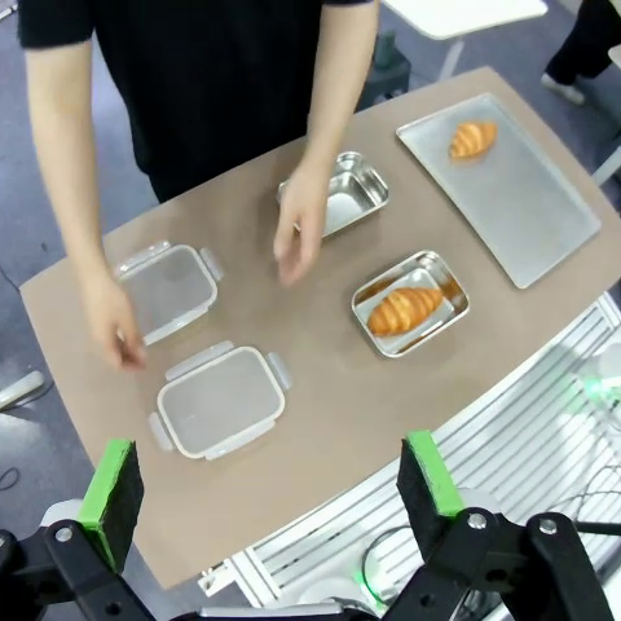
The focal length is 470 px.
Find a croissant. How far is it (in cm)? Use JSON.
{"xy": [404, 309], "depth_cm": 73.9}
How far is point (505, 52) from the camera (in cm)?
220.5
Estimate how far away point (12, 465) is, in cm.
153.1
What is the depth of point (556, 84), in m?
2.061
